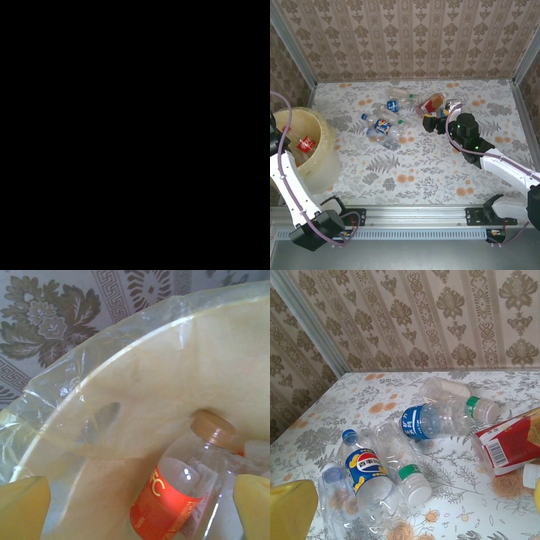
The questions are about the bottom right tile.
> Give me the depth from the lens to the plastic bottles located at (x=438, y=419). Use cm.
Its depth is about 38.0 centimeters.
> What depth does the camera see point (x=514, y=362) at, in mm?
Somewhere near 500 millimeters.
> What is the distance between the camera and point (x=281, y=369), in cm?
The camera is 71.8 centimeters from point (x=281, y=369).
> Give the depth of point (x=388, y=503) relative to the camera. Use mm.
310 millimeters.
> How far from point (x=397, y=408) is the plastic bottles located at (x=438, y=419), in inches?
About 7.0 inches apart.
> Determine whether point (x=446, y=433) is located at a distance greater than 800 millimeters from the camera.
nope
